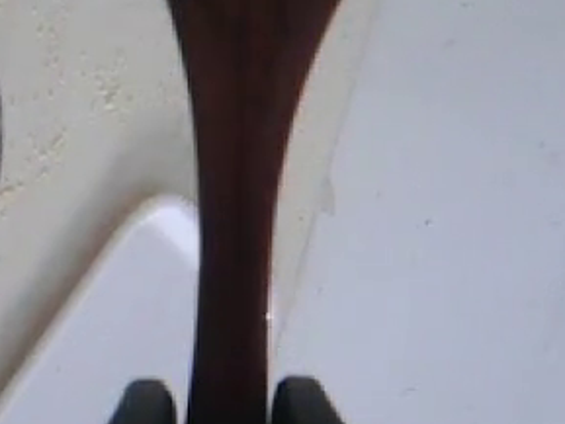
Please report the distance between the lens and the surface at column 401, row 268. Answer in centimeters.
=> 54.8
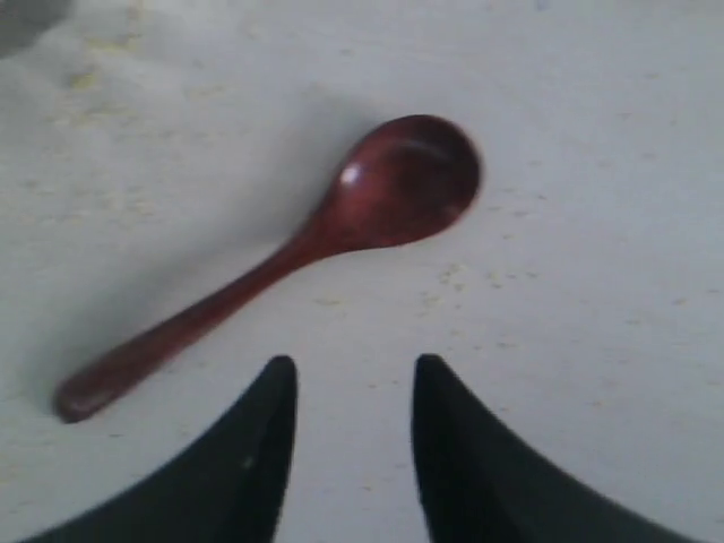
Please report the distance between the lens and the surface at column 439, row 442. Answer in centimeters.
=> 9.4
